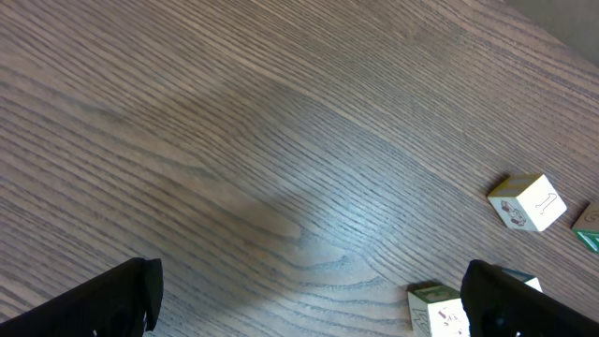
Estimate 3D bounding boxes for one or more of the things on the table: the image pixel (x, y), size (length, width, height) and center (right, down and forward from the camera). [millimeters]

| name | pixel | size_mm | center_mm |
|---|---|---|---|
| wooden alphabet block | [529, 202] | [36, 32, 31] | [167, 25, 227] |

